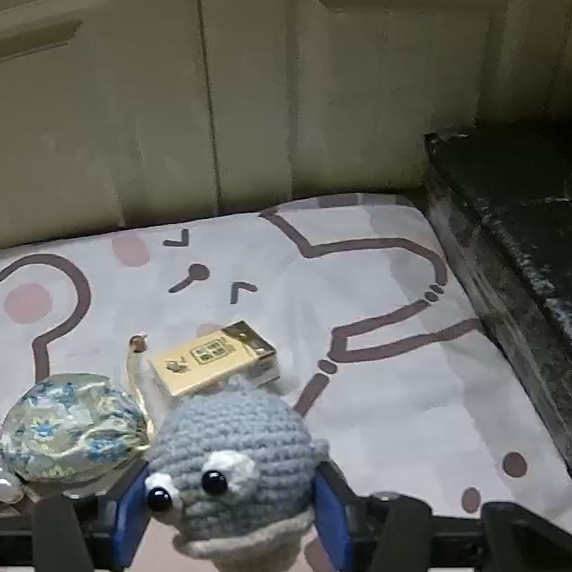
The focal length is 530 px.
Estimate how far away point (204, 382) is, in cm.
32.5
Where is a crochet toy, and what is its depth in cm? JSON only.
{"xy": [234, 460], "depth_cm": 11.6}
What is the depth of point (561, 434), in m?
0.31
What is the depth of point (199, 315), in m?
0.41
